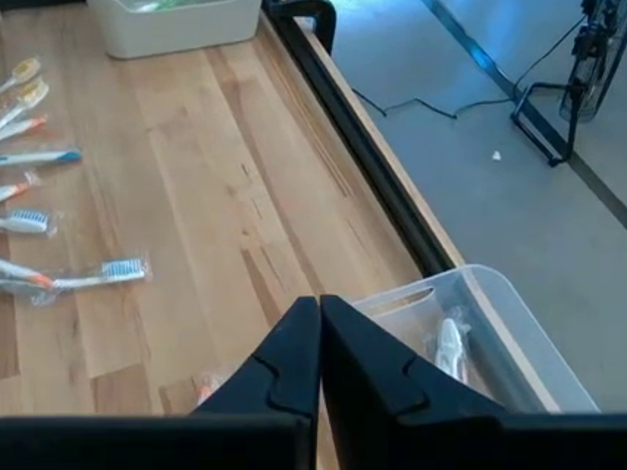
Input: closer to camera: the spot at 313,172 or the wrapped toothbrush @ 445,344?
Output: The wrapped toothbrush @ 445,344.
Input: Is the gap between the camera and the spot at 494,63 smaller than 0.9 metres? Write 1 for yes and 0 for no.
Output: 0
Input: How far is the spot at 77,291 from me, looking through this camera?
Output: 0.356 metres.
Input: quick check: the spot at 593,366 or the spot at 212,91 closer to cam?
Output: The spot at 212,91.
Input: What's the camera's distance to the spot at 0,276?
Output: 0.336 metres.
